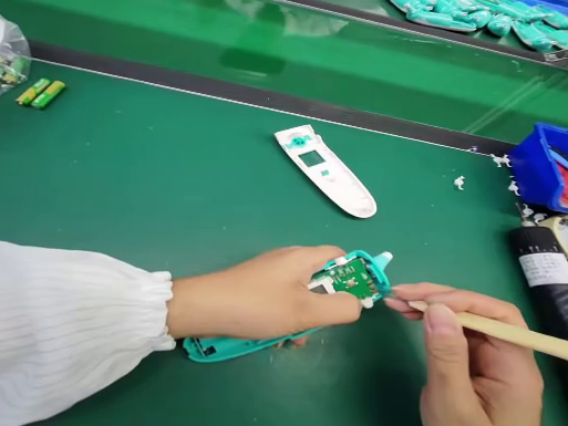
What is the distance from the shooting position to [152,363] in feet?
0.84

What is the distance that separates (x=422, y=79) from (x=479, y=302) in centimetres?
60.8

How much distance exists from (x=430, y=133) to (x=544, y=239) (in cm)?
17.2

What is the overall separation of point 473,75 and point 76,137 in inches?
27.25

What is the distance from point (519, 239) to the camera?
0.33 meters

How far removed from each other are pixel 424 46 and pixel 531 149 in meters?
0.42

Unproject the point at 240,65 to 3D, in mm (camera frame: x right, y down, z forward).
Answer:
(-121, -538, 873)

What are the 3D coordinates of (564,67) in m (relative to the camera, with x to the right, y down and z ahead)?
(0.520, -0.350, 0.577)

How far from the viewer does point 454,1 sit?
1.878ft

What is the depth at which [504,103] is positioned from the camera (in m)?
0.63

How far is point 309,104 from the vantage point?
35.8cm

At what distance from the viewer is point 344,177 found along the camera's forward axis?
327mm

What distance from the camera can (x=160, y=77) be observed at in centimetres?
34.2

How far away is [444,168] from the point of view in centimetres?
37.3

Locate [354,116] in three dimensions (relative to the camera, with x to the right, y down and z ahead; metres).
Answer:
(0.078, -0.140, 0.365)

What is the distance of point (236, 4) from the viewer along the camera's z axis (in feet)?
2.75

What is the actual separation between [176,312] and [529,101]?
767 mm
